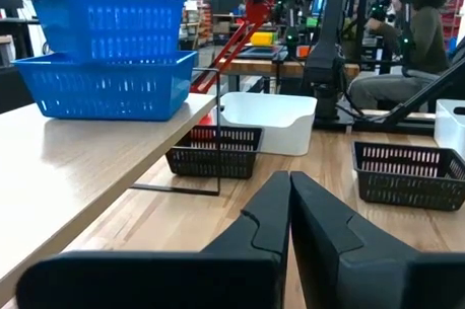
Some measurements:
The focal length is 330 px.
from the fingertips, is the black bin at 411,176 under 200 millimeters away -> No
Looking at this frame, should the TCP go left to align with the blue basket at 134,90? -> Yes
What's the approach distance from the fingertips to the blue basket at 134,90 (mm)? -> 228 millimeters
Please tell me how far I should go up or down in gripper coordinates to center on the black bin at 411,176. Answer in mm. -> Down 147 millimeters
